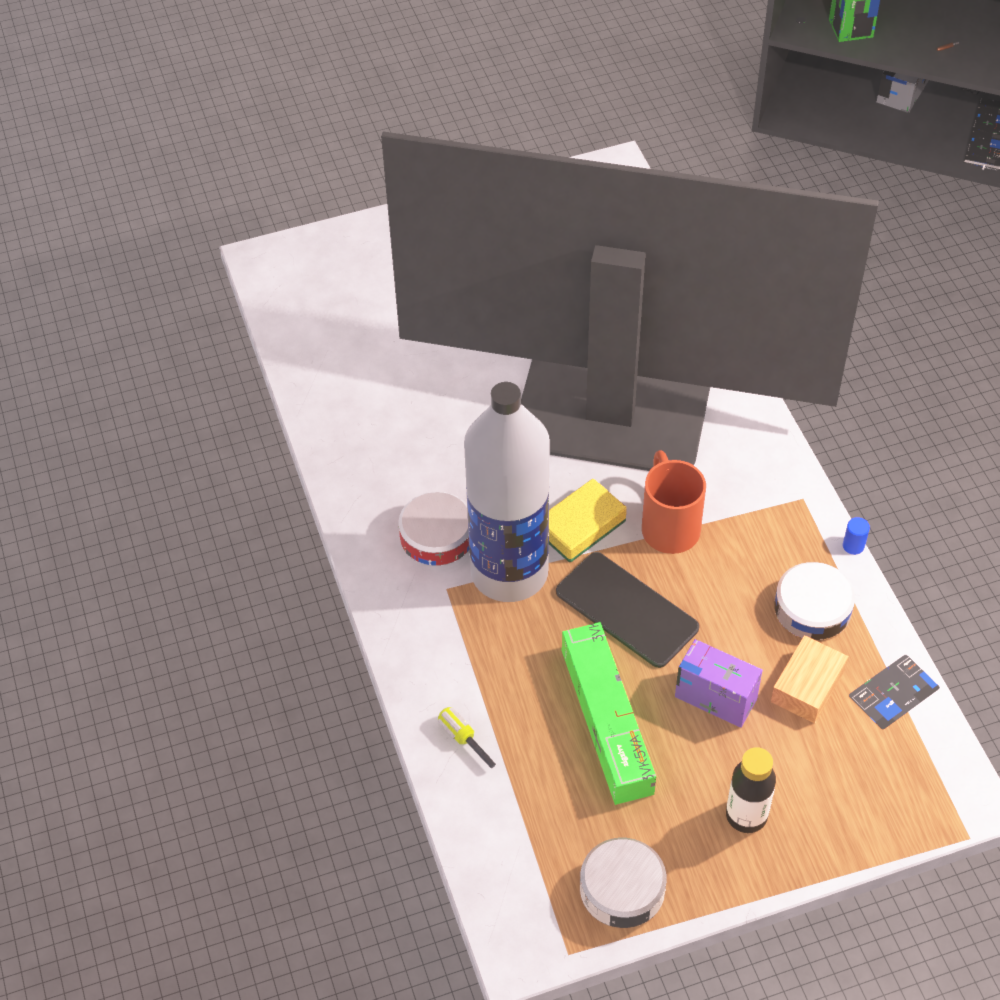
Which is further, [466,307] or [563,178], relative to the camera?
[466,307]

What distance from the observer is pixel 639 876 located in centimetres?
181.1

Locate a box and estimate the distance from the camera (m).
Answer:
(608, 714), 1.913 m

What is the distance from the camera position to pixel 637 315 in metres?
2.022

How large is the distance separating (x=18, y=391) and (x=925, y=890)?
71.21 inches

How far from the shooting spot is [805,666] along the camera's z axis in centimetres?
195.5

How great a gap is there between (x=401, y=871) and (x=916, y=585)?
987 millimetres

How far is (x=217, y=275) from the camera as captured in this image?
3.513 metres

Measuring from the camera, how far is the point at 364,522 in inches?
83.29

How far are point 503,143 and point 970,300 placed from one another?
3.219 ft

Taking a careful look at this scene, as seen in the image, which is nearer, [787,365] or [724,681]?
[724,681]

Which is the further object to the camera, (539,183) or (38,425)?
(38,425)

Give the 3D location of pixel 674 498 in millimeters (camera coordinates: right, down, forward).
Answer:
(200, -2, 2106)

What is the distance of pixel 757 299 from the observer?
2.000 meters

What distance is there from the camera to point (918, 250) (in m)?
3.522

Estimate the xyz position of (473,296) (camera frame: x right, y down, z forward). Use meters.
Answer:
(-0.030, -0.232, 2.096)

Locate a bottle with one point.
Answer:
[507, 498]

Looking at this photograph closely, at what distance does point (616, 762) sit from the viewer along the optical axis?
188.0 cm

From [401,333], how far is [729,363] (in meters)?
0.390
